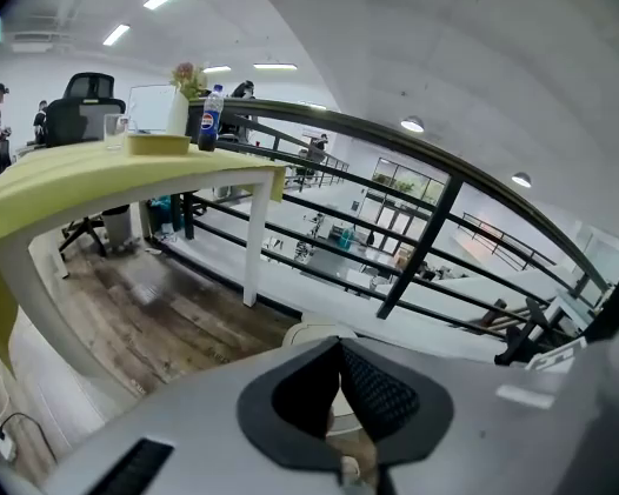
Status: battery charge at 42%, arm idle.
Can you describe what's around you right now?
I'm in an indoor space on an upper level, beside a black railing that overlooks a lower floor. To the left is a table with a yellow-green cover holding a few items, with a black office chair behind it. The floor looks like wood, and lights hang from the pale ceiling.
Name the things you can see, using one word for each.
Table, bottle, vase, flowers, glass, chair, railing, floor, lights, people, gripper
what is distance of the surface at <443, 136> to the camera
Answer in metres. A rough figure will do. Tell me briefly.
Roughly 3.6 m.
From the camera's point of view, is the surface at <277, 268> or the spot seen at <308, 333> farther away? Answer in a sentence.
The surface at <277, 268> is further away.
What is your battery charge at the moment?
42%
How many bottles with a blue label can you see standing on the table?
Just one
